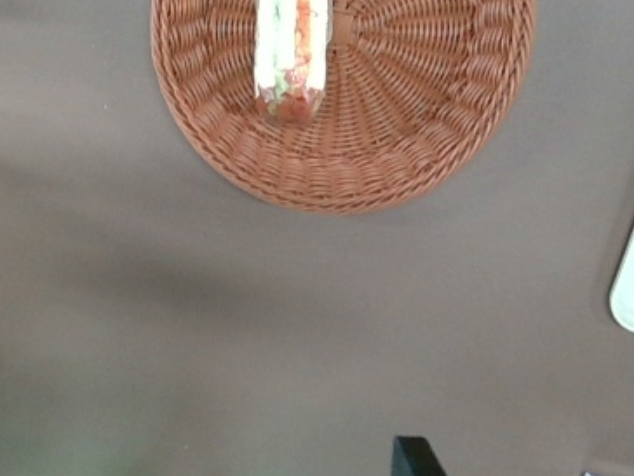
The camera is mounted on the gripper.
How far off is the sandwich from the hand's fingertips? A rough figure will do.
37 cm

